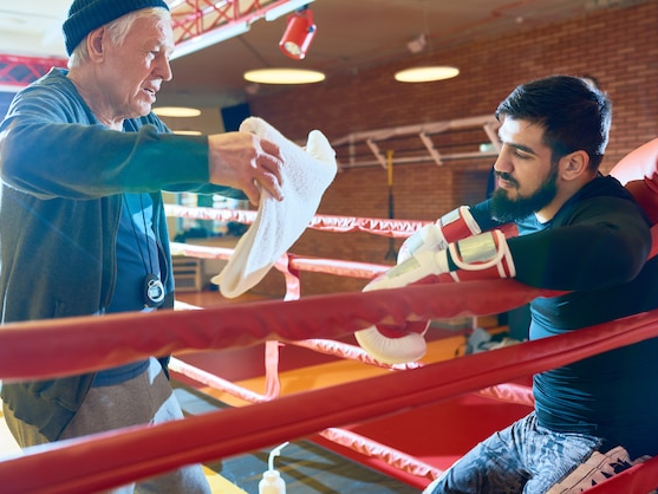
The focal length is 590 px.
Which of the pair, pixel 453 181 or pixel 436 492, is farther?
pixel 453 181

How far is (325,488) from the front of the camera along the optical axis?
2690 mm

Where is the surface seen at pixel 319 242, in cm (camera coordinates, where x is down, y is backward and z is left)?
(-7, -988, 16)

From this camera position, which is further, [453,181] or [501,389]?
[453,181]

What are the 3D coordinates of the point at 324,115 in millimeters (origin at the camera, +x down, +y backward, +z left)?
(-2097, -9440, 74)

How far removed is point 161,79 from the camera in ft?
3.76

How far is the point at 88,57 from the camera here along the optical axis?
111cm

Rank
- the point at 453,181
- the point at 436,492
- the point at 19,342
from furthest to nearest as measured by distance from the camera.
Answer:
the point at 453,181, the point at 436,492, the point at 19,342

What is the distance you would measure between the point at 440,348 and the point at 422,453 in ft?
10.1

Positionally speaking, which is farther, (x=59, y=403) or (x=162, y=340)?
(x=59, y=403)

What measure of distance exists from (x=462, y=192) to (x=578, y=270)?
686 cm

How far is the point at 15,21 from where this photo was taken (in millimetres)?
6367

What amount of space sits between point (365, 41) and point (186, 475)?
696 centimetres

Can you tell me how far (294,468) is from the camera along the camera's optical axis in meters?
2.90

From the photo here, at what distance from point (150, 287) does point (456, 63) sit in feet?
22.6

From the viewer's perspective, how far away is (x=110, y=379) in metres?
1.10

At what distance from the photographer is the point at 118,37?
107 cm

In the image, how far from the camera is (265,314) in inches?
26.8

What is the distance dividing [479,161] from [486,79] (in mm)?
955

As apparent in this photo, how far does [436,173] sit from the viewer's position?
7.73m

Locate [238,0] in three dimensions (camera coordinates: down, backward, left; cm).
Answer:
(-200, -483, 74)

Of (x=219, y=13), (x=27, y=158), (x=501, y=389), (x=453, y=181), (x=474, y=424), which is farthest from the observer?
(x=453, y=181)

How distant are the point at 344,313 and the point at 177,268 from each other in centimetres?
1060
